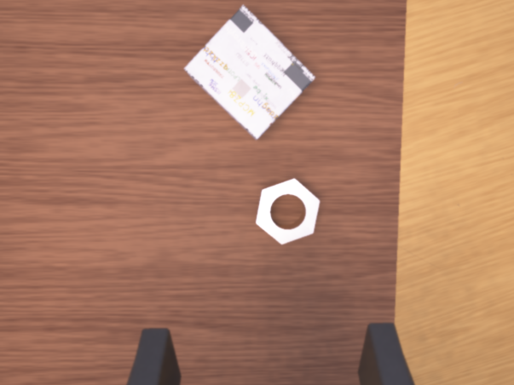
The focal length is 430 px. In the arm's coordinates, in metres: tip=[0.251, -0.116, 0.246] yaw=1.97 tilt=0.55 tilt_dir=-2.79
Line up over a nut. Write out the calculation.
Nut: at (297, 226)
Going straight down, the gripper lands at: (258, 233)
Gap right in the picture ≈ 0.027 m
Gap up in the picture ≈ 0.008 m
Picture right, in the arm's axes = (cos(yaw), sin(yaw)) = (cos(1.97), sin(1.97)) = (-0.389, 0.921)
Picture up, in the arm's axes = (-sin(yaw), cos(yaw)) = (-0.921, -0.389)
Move = gap right × picture right + gap up × picture up = 0.027 × (-0.389, 0.921) + 0.008 × (-0.921, -0.389) = (-0.018, 0.022) m
Goal = tip + move = (0.251, -0.116) + (-0.018, 0.022) = (0.233, -0.094) m
Distance to move = √((-0.018)² + 0.022²) = 0.028 m
Lined up before the move (within 0.02 m)? 0.028 ≥ 0.02, so no
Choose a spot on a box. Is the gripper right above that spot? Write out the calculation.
Box: at (249, 72)
Going straight down, the gripper lands at: (258, 233)
Gap right in the picture ≈ -0.004 m
Gap up in the picture ≈ 0.106 m
Picture right, in the arm's axes = (cos(yaw), sin(yaw)) = (cos(1.97), sin(1.97)) = (-0.389, 0.921)
Picture up, in the arm's axes = (-sin(yaw), cos(yaw)) = (-0.921, -0.389)
Move = gap right × picture right + gap up × picture up = -0.004 × (-0.389, 0.921) + 0.106 × (-0.921, -0.389) = (-0.096, -0.045) m
Goal = tip + move = (0.251, -0.116) + (-0.096, -0.045) = (0.155, -0.161) m
Distance to move = √((-0.096)² + (-0.045)²) = 0.106 m
Lined up (within 0.02 m)? 0.106 ≥ 0.02, so no
